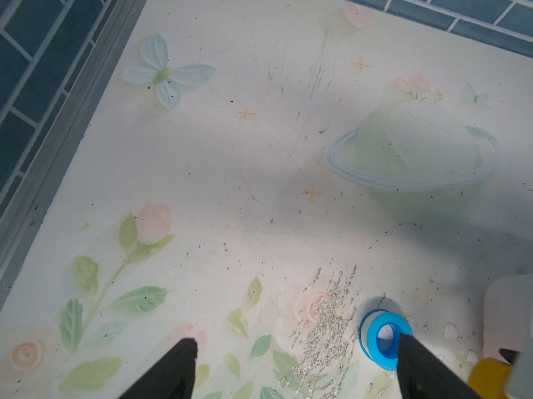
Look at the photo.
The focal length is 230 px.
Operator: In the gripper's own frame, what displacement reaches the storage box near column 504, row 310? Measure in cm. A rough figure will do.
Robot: Move 24 cm to the right, 12 cm down and 12 cm forward.
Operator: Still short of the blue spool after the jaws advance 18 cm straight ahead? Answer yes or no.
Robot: no
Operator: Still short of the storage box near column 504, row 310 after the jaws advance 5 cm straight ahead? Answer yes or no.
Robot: yes
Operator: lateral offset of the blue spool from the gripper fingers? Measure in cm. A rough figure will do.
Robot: 8 cm to the right, approximately.
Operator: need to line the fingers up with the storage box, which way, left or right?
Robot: The storage box? right.
